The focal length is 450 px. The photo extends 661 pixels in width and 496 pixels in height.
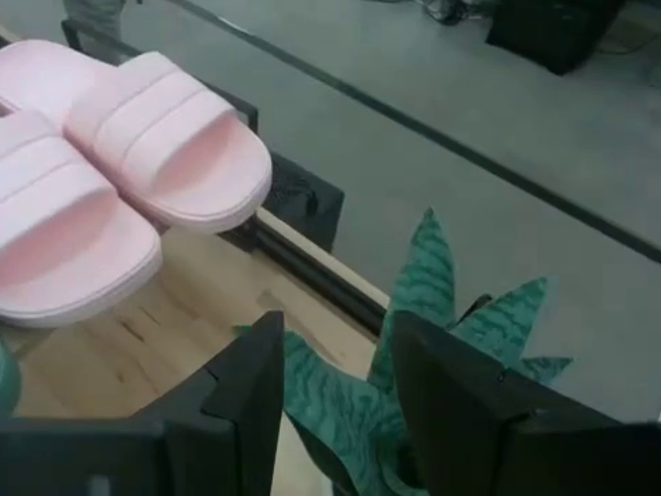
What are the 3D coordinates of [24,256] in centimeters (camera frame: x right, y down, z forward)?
(-16.1, 0.5, 22.2)

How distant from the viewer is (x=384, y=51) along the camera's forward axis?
2314mm

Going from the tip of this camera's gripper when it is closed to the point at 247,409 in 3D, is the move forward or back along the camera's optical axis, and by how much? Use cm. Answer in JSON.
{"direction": "back", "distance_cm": 4.7}

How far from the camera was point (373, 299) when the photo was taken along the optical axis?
0.440 meters

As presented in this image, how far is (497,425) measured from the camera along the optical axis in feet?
0.205

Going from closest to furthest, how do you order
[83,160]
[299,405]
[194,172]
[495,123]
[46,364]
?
[299,405] → [83,160] → [194,172] → [46,364] → [495,123]

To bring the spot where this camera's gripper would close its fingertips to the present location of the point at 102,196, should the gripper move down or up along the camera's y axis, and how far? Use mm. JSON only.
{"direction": "up", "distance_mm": 48}

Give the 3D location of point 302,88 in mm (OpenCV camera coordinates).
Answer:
(-132, -726, 2039)

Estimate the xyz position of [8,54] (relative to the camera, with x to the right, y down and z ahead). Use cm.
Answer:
(-25.0, -15.1, 32.6)

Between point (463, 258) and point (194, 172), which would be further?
point (463, 258)

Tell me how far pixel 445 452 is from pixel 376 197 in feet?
5.321

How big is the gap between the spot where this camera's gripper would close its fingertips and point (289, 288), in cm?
34.4

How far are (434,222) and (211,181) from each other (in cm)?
13.9

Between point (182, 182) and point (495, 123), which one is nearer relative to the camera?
point (182, 182)

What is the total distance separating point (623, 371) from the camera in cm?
136.9

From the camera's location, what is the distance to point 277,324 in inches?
3.76

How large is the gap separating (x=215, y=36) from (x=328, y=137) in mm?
917

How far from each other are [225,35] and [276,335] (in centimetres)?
247.9

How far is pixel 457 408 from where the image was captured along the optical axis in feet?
0.241

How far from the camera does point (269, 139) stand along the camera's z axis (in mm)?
1801

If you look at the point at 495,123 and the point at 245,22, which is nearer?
the point at 495,123

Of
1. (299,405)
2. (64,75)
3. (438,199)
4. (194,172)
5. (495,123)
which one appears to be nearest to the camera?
(299,405)

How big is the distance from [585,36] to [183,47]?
6.309 ft

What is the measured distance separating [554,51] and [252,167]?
97.98 inches

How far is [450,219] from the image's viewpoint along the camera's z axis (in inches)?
65.12

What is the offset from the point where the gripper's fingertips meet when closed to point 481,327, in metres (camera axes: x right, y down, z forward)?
(0.063, 0.015, 0.088)

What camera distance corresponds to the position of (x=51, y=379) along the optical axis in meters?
0.361
